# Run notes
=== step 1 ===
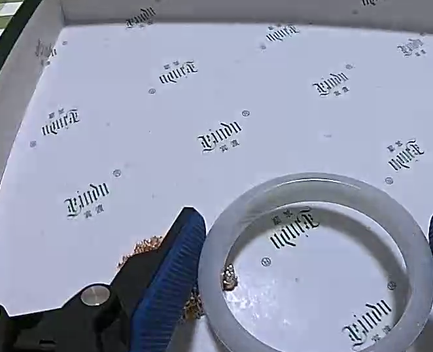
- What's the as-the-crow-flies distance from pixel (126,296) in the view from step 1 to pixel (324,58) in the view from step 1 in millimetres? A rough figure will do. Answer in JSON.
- {"estimate_mm": 150}
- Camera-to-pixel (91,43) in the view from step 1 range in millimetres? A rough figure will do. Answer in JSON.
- {"estimate_mm": 198}
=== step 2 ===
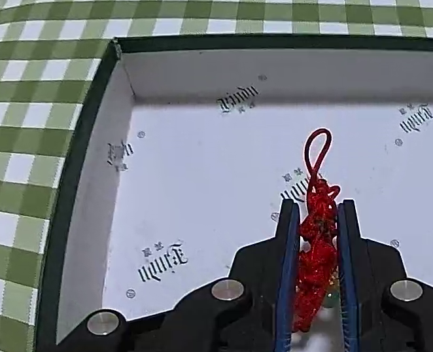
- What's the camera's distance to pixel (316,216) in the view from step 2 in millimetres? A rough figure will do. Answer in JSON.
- {"estimate_mm": 119}
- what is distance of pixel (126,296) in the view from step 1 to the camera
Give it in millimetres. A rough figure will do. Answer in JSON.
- {"estimate_mm": 89}
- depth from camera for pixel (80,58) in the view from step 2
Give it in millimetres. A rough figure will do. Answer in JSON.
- {"estimate_mm": 196}
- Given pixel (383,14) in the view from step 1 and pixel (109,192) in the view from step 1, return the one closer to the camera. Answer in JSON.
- {"estimate": "pixel (109,192) in the view from step 1"}
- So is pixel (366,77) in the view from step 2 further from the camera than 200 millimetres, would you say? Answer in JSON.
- {"estimate": false}
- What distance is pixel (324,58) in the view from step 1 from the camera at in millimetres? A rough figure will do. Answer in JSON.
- {"estimate_mm": 187}
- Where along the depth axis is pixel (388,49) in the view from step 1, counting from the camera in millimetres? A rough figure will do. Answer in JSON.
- {"estimate_mm": 190}
